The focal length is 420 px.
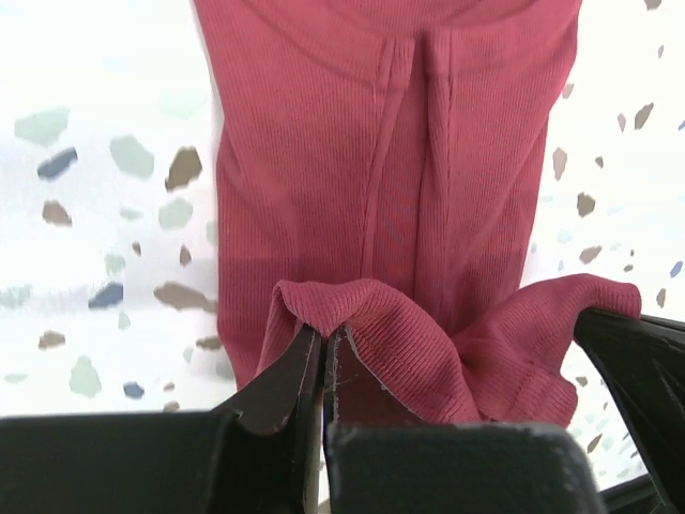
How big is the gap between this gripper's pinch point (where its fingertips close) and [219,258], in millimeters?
72

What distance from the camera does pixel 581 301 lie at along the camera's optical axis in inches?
6.72

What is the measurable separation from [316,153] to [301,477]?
5.96 inches

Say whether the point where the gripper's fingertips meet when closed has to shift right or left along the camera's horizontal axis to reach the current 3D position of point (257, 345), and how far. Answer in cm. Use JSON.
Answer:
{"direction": "left", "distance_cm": 3.6}

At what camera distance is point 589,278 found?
173mm

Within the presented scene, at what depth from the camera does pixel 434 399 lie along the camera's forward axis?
13.9cm

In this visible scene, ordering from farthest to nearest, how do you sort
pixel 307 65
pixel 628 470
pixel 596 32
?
pixel 628 470 → pixel 596 32 → pixel 307 65

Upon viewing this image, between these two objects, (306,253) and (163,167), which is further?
(306,253)

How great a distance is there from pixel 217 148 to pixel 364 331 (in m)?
0.103

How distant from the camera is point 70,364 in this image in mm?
184

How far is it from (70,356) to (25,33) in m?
0.128

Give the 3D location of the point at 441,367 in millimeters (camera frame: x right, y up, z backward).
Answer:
(32, -37, -145)

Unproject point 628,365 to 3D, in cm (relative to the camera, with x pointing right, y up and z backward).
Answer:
(11.1, -4.2, -16.4)

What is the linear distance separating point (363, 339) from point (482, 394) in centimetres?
5.0

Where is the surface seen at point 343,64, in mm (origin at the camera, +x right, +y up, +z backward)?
(-3, 87, -185)

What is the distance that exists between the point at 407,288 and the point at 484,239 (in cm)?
5.2

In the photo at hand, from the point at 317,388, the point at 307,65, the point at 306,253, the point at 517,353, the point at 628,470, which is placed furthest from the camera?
the point at 628,470

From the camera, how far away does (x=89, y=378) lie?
189 millimetres

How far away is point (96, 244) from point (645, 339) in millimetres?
222

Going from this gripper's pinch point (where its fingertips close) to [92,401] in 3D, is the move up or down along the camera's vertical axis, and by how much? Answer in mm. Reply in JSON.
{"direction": "down", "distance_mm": 41}

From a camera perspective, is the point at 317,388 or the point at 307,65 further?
the point at 307,65

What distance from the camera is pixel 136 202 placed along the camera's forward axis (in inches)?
6.91

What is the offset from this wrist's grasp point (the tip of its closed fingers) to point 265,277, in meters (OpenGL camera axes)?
(-0.031, 0.016, -0.049)

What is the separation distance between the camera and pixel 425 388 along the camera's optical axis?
0.463ft

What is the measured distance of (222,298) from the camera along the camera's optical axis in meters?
0.197

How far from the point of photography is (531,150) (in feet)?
0.768
